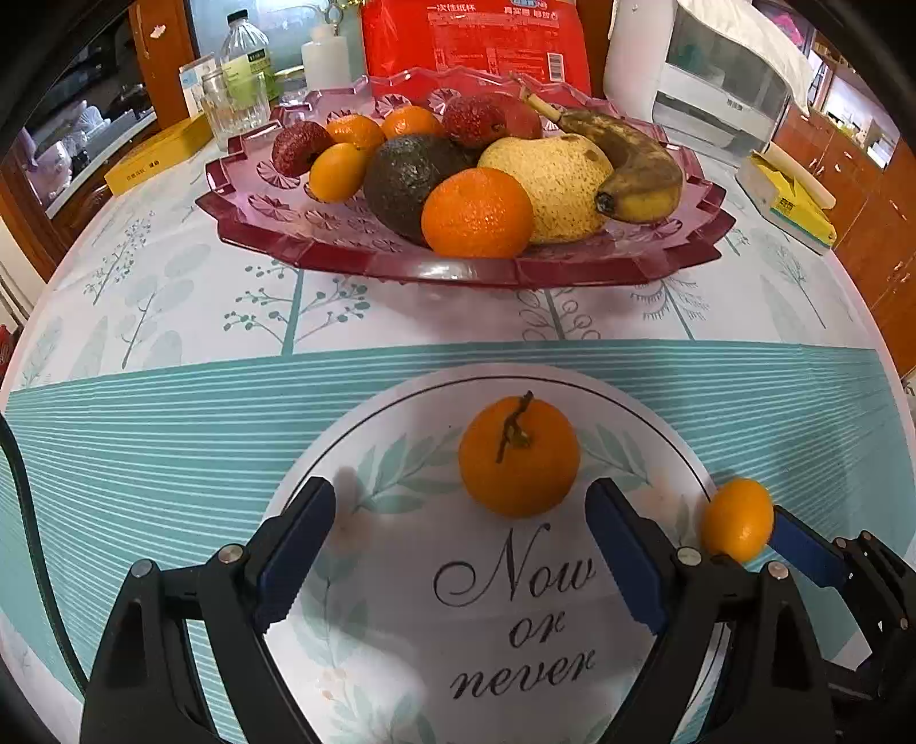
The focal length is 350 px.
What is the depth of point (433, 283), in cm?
8.2
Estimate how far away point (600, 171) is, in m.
0.124
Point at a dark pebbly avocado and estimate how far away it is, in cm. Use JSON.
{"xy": [410, 181], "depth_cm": 14.2}
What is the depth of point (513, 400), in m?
0.111
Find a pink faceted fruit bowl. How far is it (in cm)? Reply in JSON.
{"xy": [321, 252], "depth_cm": 8.3}
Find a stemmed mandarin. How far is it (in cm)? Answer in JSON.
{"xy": [520, 456], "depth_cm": 9.9}
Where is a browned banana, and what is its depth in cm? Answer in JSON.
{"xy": [627, 163], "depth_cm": 12.1}
